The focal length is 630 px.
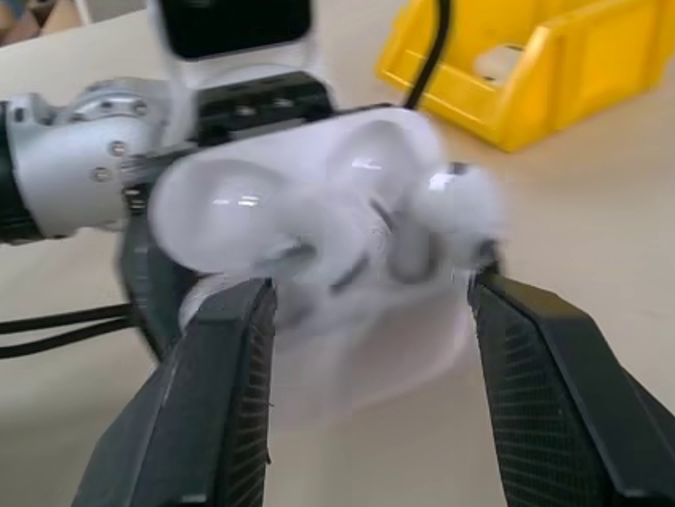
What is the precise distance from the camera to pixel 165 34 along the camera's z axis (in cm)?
16.7

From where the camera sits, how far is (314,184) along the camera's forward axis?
0.128m

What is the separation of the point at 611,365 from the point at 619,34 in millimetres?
379

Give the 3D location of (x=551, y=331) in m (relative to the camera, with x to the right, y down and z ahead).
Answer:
(0.025, 0.009, 0.074)

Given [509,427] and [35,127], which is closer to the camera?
[509,427]

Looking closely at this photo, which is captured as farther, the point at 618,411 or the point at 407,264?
the point at 407,264

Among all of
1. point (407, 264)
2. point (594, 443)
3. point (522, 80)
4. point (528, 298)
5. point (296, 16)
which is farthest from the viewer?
point (522, 80)

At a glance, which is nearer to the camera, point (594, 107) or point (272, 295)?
point (272, 295)

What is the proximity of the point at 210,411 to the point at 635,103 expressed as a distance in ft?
1.473

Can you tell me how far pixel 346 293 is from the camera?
4.78 inches

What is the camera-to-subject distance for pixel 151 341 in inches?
5.76

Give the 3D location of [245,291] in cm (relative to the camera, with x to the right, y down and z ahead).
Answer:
(-1.3, 0.5, 8.8)

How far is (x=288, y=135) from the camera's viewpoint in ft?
0.444

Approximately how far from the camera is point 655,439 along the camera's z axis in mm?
61

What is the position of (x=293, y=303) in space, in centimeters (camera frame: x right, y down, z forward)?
(-0.8, 0.9, 12.1)

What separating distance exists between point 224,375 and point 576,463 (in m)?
0.037

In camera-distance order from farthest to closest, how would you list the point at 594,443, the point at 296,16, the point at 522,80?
1. the point at 522,80
2. the point at 296,16
3. the point at 594,443

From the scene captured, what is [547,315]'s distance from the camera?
0.251 feet

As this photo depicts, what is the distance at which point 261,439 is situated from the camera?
75mm

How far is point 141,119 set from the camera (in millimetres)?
234

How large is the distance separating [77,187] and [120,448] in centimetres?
18.7

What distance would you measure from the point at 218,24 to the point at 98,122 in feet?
0.270
